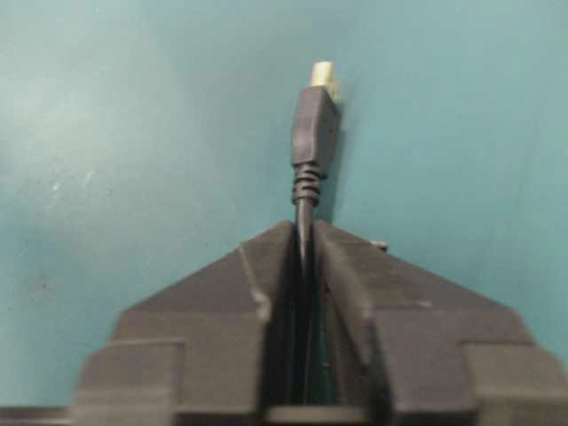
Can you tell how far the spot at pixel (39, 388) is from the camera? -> Roughly 5.2in.
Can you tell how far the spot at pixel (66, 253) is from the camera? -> Roughly 5.7in.
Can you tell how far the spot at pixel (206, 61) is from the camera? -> Roughly 6.8in.
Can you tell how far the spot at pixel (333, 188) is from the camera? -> Roughly 6.6in.
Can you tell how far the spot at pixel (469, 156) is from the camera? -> Roughly 6.6in.
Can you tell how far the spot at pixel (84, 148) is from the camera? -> Roughly 6.2in.
